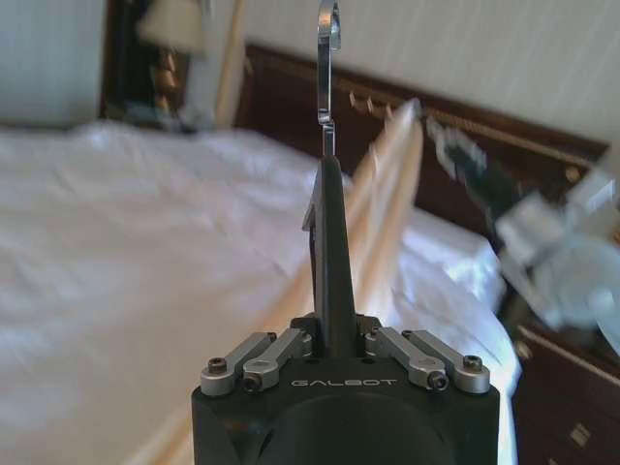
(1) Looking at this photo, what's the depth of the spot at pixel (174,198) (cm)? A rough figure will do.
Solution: 130
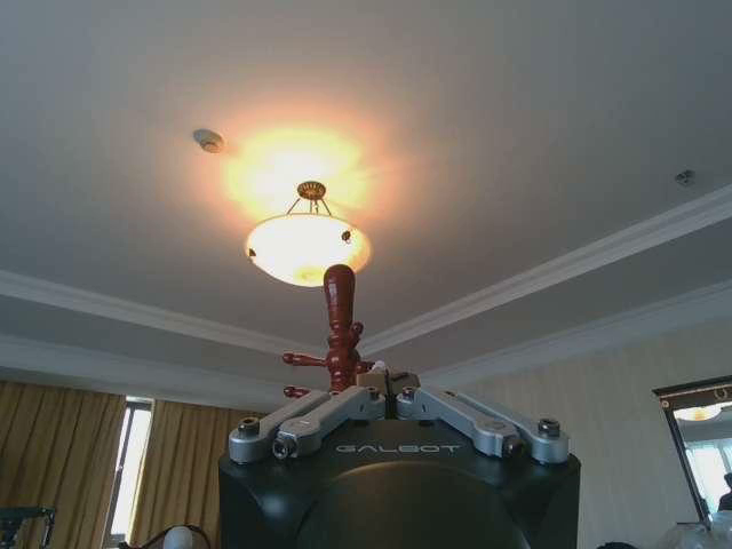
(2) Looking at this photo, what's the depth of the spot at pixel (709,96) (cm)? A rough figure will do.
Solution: 179
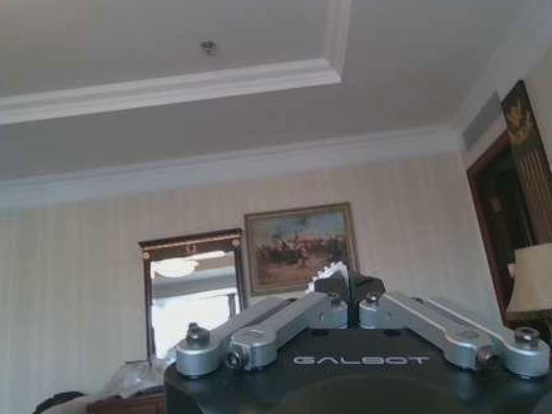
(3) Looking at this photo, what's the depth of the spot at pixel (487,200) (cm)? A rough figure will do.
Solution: 356
